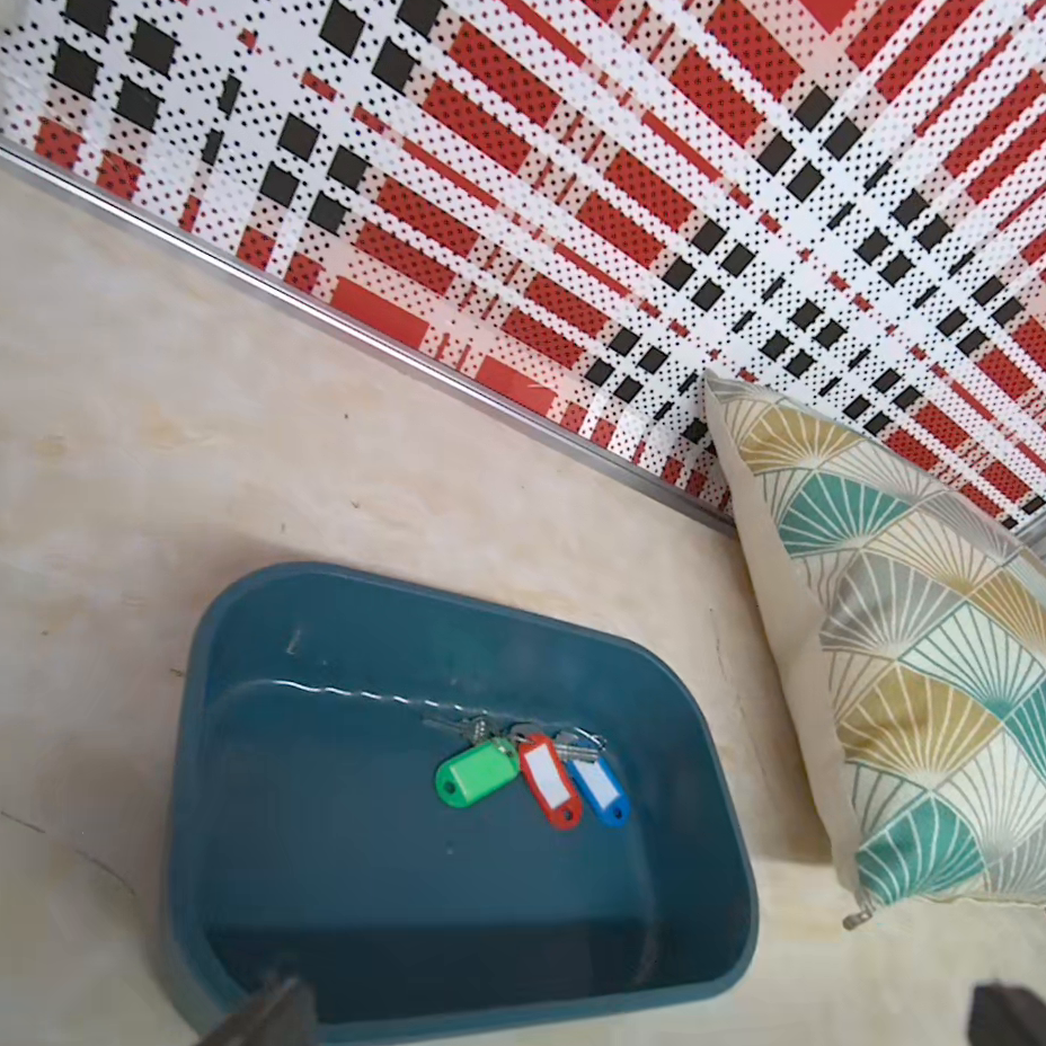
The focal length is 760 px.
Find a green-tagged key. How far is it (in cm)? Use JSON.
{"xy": [478, 773], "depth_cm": 37.0}
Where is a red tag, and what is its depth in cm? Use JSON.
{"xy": [552, 788], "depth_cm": 39.4}
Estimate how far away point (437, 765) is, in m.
0.360
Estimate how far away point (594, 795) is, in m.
0.411
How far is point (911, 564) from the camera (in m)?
0.506
